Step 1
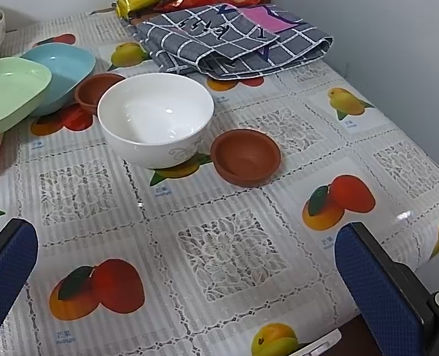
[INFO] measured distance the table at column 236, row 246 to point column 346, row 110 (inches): 9.8
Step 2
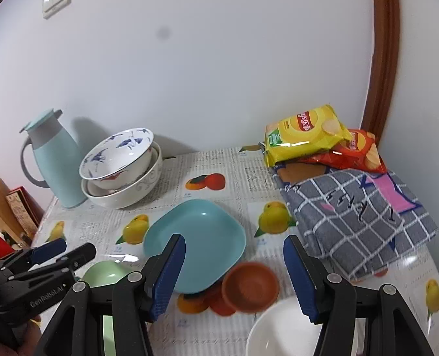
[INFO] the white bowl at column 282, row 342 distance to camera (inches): 6.6
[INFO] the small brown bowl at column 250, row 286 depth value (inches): 9.3
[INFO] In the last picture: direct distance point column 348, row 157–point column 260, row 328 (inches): 14.0
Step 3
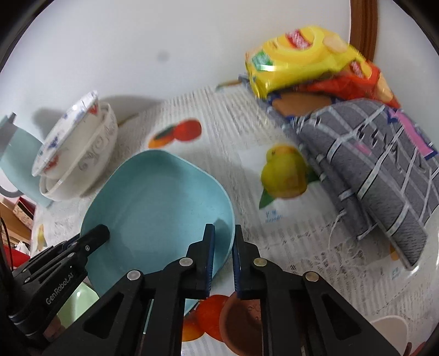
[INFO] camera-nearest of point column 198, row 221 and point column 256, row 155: point column 198, row 221
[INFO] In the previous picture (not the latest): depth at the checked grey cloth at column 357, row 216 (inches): 10.5
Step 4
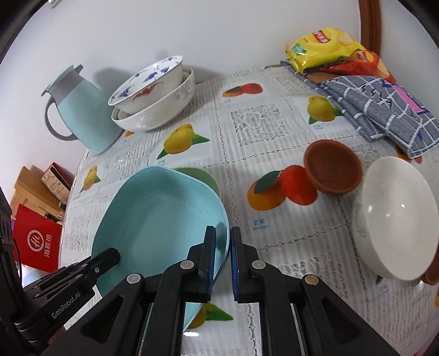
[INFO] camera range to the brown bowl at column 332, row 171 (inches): 6.8
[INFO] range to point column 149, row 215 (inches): 6.4
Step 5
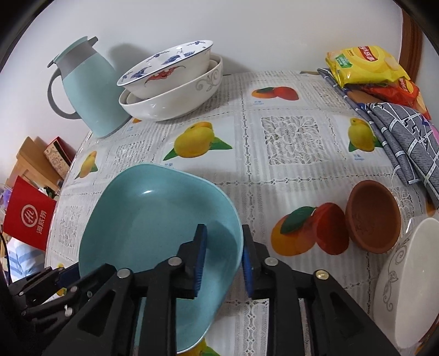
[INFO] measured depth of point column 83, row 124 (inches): 16.2
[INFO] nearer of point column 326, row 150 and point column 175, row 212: point column 175, row 212
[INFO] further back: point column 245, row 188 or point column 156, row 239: point column 245, row 188
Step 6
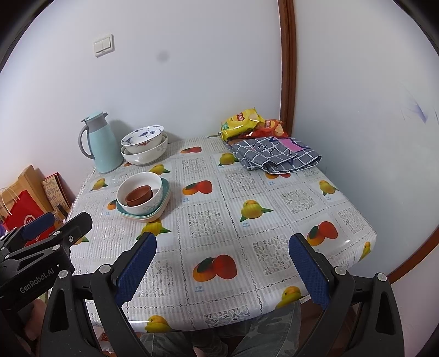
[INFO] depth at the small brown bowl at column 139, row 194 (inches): 14.9
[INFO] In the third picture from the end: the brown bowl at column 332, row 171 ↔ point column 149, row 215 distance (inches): 8.3
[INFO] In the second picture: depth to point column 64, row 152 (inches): 14.1
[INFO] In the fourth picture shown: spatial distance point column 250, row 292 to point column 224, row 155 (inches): 7.6
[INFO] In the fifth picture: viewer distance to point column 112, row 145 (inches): 10.8
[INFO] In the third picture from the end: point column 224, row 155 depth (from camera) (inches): 9.3
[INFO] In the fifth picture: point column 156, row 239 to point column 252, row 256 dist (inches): 4.0
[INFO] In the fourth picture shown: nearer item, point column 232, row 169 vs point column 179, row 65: point column 232, row 169
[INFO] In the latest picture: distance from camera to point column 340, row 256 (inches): 11.0
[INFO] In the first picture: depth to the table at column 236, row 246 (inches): 12.5
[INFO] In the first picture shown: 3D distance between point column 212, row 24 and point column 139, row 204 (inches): 13.2
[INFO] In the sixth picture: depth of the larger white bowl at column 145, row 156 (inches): 21.2
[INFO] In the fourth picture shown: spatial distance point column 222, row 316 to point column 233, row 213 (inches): 4.5
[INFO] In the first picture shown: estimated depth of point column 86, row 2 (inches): 25.3
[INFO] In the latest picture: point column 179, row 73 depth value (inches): 22.2
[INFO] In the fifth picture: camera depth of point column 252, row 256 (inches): 3.3
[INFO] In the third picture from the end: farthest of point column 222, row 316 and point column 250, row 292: point column 222, row 316
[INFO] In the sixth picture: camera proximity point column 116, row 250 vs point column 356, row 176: point column 116, row 250
